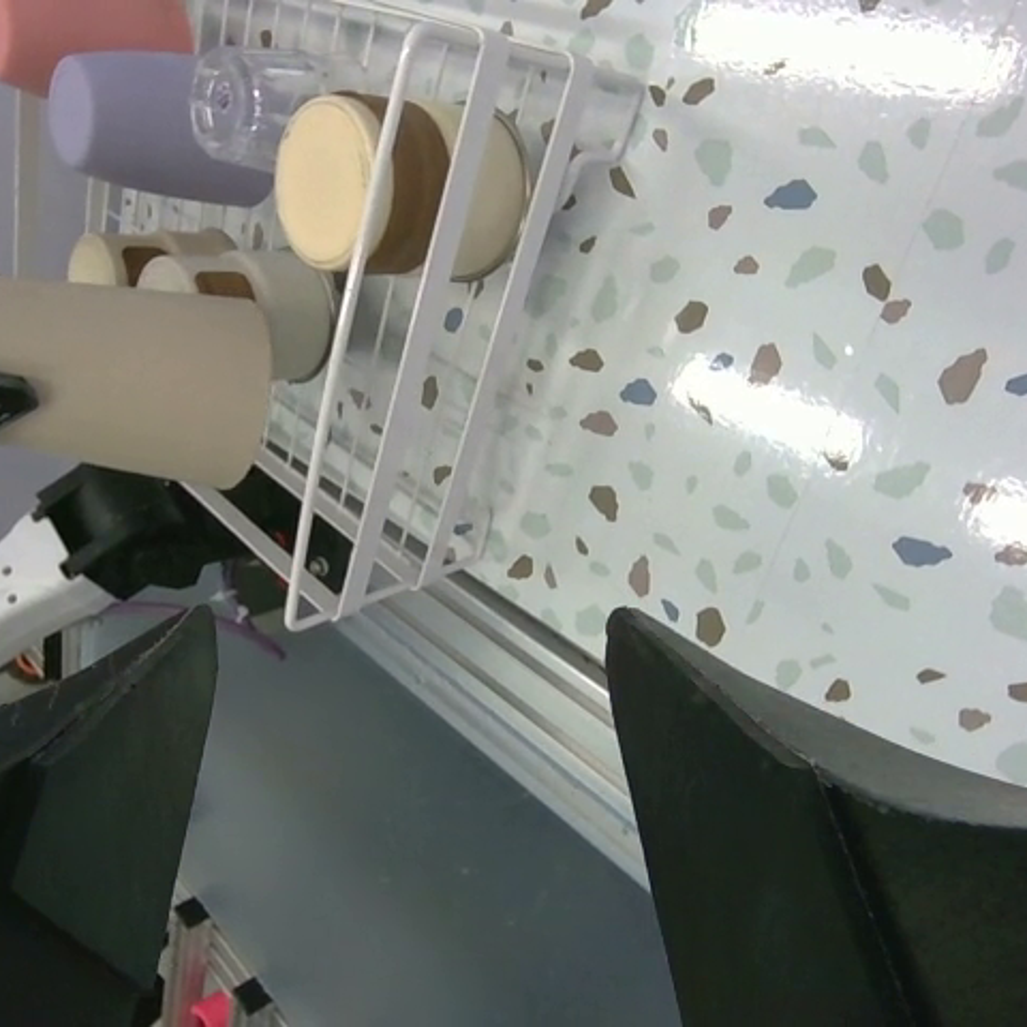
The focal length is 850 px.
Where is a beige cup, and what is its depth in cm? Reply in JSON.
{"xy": [150, 379], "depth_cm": 32.8}
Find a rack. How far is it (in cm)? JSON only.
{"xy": [403, 375], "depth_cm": 34.5}
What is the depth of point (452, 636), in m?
0.51
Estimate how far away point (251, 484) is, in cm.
58.5
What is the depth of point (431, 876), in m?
0.57
